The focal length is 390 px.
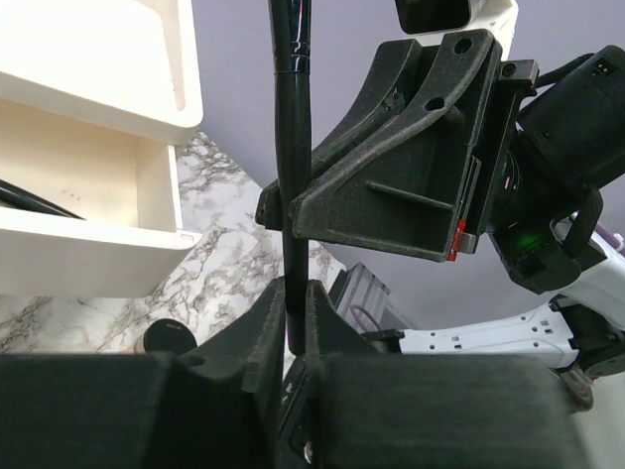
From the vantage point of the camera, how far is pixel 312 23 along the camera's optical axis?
61.0 cm

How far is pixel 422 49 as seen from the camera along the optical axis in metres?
0.190

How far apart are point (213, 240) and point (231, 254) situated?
3.5 cm

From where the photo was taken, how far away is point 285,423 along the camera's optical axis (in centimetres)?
49.5

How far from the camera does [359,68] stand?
62.0cm

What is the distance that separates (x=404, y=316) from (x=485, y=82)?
69.6 cm

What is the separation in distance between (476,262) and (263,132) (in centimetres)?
46.6

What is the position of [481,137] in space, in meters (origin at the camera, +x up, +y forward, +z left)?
(0.045, 0.181, -0.079)

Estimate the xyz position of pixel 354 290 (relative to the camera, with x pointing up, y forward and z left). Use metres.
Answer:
(-0.107, 0.746, -0.081)

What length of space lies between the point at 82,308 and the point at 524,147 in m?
0.441

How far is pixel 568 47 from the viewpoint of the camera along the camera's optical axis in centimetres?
51.6

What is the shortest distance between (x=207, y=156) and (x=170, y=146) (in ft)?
1.347

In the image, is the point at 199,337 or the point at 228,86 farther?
the point at 228,86

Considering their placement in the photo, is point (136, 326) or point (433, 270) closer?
point (136, 326)

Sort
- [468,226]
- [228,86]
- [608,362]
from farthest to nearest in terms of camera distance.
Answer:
[228,86] → [608,362] → [468,226]

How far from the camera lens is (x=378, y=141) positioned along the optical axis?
0.493 ft

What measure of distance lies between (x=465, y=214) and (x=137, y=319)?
0.401 metres

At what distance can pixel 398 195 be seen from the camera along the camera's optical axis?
6.12 inches

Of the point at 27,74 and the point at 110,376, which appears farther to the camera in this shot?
the point at 27,74

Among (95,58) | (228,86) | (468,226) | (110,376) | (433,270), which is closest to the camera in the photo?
(110,376)

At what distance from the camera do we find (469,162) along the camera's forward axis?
0.562ft

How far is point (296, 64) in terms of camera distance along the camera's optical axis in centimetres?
12.3

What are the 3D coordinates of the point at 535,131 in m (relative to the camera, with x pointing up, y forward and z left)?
(0.060, 0.225, -0.130)
